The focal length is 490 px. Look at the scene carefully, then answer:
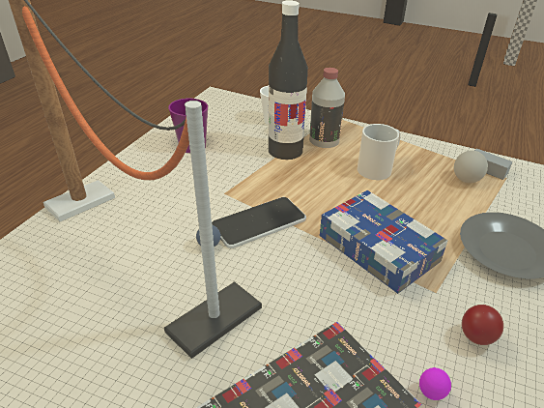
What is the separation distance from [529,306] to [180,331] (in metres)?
0.529

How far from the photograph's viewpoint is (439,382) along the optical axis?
56.9 cm

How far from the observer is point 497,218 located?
34.15 inches

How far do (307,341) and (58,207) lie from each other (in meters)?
0.505

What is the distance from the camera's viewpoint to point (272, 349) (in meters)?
0.654

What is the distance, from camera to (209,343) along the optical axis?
25.74 inches

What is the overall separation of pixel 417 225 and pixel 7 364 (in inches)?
24.52

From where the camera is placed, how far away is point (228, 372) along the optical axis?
0.625 m

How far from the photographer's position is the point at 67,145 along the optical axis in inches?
32.62

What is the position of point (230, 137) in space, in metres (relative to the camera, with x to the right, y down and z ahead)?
(-0.091, -0.147, 1.110)

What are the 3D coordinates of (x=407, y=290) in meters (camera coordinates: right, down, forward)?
(0.213, 0.136, 0.742)

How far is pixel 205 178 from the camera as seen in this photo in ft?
1.776

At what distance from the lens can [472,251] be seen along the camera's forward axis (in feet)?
2.597

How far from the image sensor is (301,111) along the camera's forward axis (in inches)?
38.95

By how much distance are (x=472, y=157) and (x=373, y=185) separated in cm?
20.3

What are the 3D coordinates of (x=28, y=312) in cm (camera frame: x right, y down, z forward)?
(-34.0, 15.4, 70.6)
